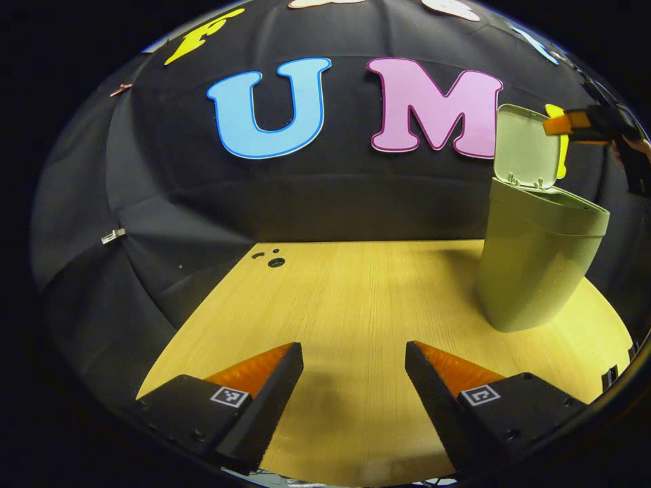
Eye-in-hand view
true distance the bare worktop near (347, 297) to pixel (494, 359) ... 13 in
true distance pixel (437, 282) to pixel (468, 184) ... 12 in
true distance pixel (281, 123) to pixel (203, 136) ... 10 in
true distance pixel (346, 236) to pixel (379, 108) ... 17 in
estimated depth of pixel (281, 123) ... 18 in
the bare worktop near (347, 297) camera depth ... 18 in
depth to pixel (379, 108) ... 16 in
